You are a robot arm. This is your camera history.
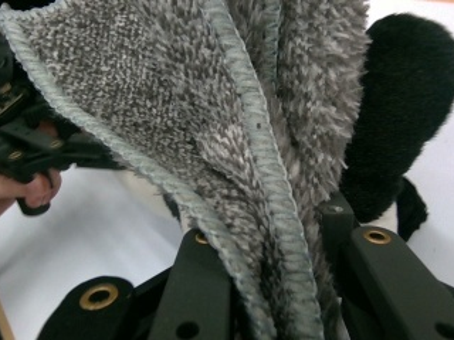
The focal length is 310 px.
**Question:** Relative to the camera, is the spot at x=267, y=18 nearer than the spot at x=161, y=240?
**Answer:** yes

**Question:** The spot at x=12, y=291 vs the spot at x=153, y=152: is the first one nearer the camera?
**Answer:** no

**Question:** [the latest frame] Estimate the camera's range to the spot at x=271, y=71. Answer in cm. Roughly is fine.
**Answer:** roughly 8 cm

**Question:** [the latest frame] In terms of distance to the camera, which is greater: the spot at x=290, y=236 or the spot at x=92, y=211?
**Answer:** the spot at x=92, y=211

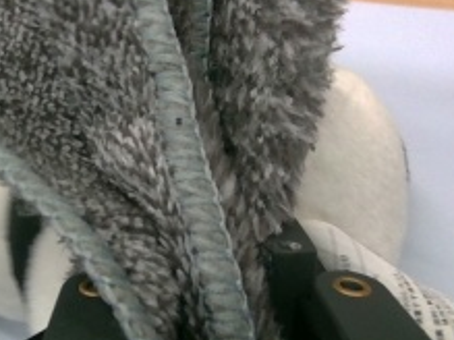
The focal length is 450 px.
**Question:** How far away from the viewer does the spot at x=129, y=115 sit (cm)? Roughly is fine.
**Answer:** roughly 8 cm

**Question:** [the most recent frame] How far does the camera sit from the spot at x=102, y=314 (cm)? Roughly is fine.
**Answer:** roughly 7 cm

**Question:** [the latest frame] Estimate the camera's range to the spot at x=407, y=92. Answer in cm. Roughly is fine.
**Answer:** roughly 27 cm

